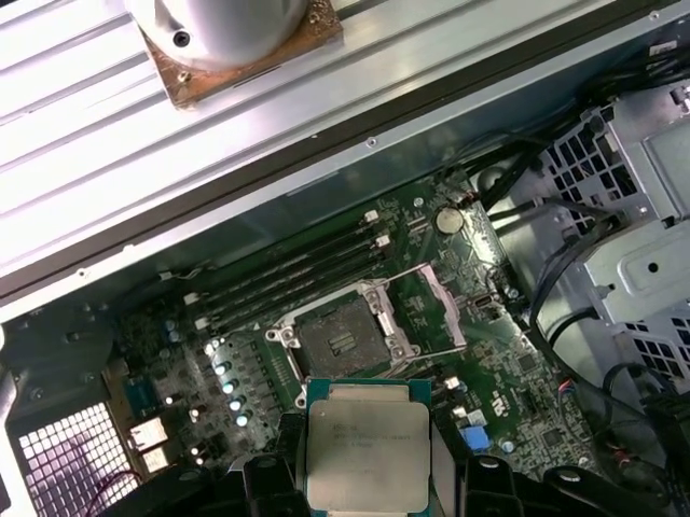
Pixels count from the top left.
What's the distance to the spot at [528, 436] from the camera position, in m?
0.32
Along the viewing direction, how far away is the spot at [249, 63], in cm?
35
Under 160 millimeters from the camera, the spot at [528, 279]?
No
